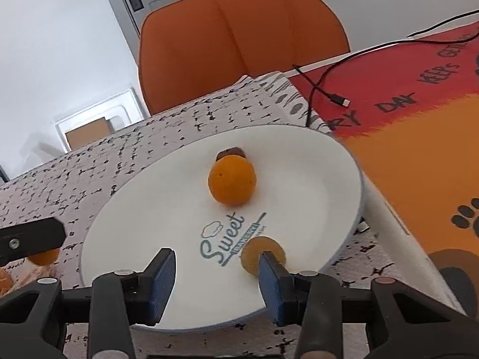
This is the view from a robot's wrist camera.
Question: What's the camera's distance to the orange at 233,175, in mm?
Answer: 272 mm

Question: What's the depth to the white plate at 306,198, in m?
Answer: 0.251 m

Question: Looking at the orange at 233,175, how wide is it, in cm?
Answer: 3.7 cm

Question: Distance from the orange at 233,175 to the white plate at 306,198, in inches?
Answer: 2.3 in

